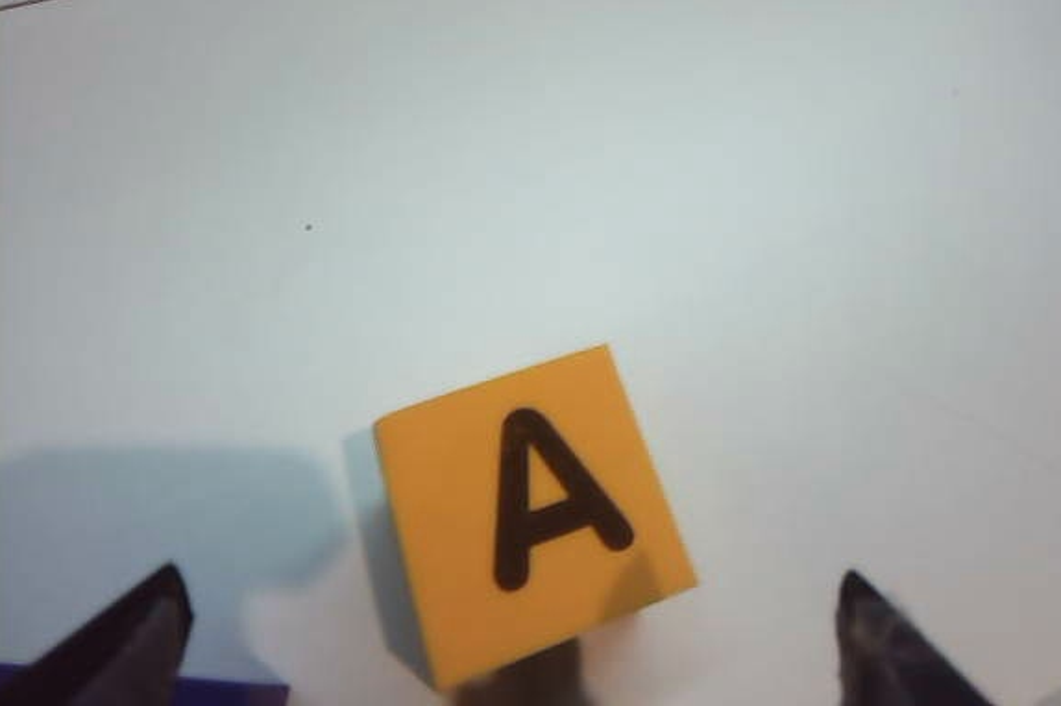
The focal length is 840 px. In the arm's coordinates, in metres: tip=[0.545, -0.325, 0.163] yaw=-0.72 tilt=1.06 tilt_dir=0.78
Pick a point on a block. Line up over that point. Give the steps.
Block: at (533, 512)
Spot straight below the gripper: (491, 661)
Error right in the picture ≈ 0.005 m
Error up in the picture ≈ 0.024 m
Picture right, in the arm's axes = (cos(yaw), sin(yaw)) = (cos(-0.72), sin(-0.72)) = (0.752, -0.659)
Picture up, in the arm's axes = (-sin(yaw), cos(yaw)) = (0.659, 0.752)
Move = error right × picture right + error up × picture up = 0.005 × (0.752, -0.659) + 0.024 × (0.659, 0.752) = (0.020, 0.015) m
New position = tip + move = (0.545, -0.325) + (0.020, 0.015) = (0.565, -0.310) m
Distance to move = √(0.020² + 0.015²) = 0.025 m
Lined up to begin with (within 0.02 m)? 0.025 ≥ 0.02, so no
